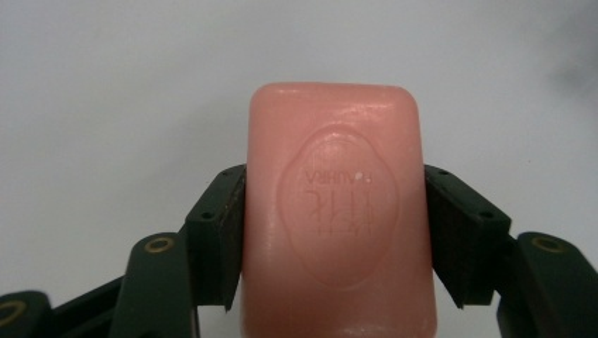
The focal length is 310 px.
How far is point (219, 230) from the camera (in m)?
0.07
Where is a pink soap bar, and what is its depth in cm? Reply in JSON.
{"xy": [337, 261], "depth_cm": 7.3}
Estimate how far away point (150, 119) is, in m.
0.16
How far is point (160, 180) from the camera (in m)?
0.15
